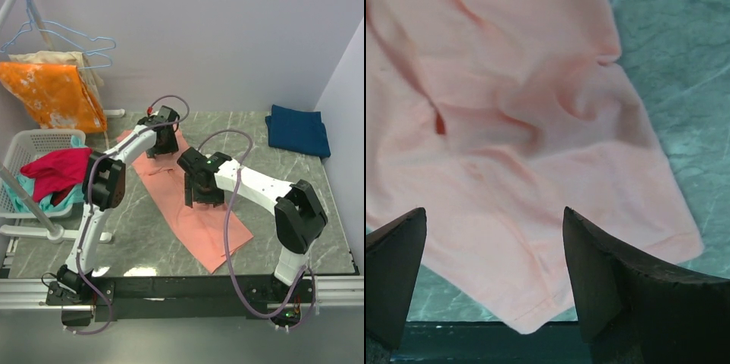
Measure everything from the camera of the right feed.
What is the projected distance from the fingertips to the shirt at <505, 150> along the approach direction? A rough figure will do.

7 centimeters ahead.

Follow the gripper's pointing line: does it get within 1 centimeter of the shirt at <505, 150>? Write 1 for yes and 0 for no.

0

